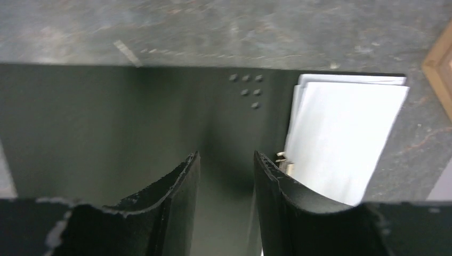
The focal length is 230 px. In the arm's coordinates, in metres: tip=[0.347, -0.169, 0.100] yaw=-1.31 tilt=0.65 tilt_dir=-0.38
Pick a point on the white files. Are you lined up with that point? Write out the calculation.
White files: pixel (341, 134)
Where the gripper would land if it went straight down: (188, 116)
Error right in the image ~ 0.229 m
Error up in the image ~ -0.059 m
Image right, in the arm's axes = (cos(yaw), sin(yaw)) = (cos(-1.31), sin(-1.31)) = (0.258, -0.966)
Image up, in the arm's axes = (-sin(yaw), cos(yaw)) = (0.966, 0.258)
Move = error right * image right + error up * image up = 0.229 * (0.258, -0.966) + (-0.059) * (0.966, 0.258) = (0.002, -0.236) m
Target = tip + move = (0.347, -0.169) + (0.002, -0.236) = (0.349, -0.405) m
Length of the move = sqrt(0.002**2 + (-0.236)**2) = 0.236 m
Lined up (within 0.02 m)? 0.236 >= 0.02, so no
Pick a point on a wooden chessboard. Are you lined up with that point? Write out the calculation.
Wooden chessboard: pixel (440, 70)
Where the gripper would land if it went straight down: (188, 116)
Error right in the image ~ 0.394 m
Error up in the image ~ 0.028 m
Image right, in the arm's axes = (cos(yaw), sin(yaw)) = (cos(-1.31), sin(-1.31)) = (0.258, -0.966)
Image up, in the arm's axes = (-sin(yaw), cos(yaw)) = (0.966, 0.258)
Move = error right * image right + error up * image up = 0.394 * (0.258, -0.966) + 0.028 * (0.966, 0.258) = (0.129, -0.373) m
Target = tip + move = (0.347, -0.169) + (0.129, -0.373) = (0.476, -0.542) m
Length of the move = sqrt(0.129**2 + (-0.373)**2) = 0.395 m
Lined up (within 0.02 m)? 0.395 >= 0.02, so no
